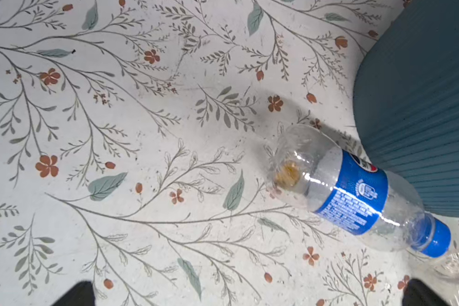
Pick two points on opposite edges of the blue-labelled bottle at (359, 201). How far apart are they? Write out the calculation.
True span ≈ 5.2 cm
Edge pixels: (344, 230), (377, 169)
Apparent span = √((377 − 344)² + (230 − 169)²) = 69 px
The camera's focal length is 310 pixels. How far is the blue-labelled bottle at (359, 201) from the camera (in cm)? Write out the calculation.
Depth = focal length × true span ÷ apparent span = 310 × 5.2 ÷ 69 = 23.4 cm
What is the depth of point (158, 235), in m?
0.262
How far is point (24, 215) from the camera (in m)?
0.250
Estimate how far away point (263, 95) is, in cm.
31.2
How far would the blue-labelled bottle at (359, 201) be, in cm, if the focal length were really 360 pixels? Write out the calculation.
Depth = focal length × true span ÷ apparent span = 360 × 5.2 ÷ 69 = 27.1 cm
